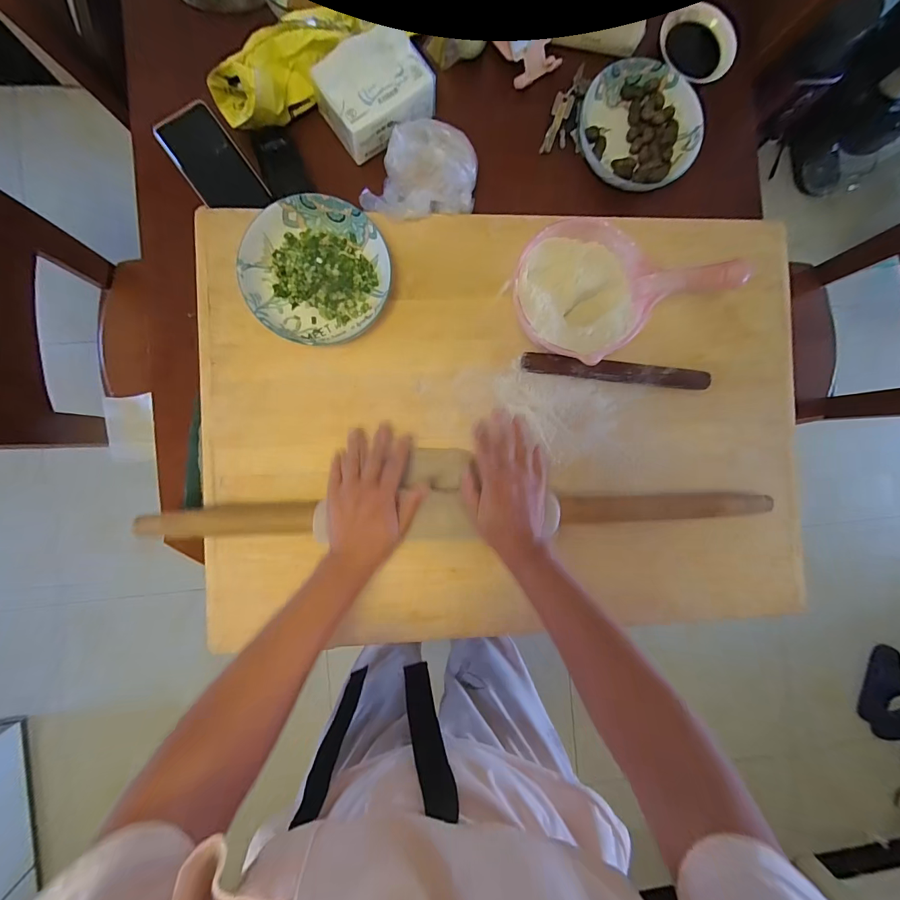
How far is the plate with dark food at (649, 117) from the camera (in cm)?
55.5
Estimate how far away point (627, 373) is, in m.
0.501
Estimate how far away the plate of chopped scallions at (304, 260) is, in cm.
47.6
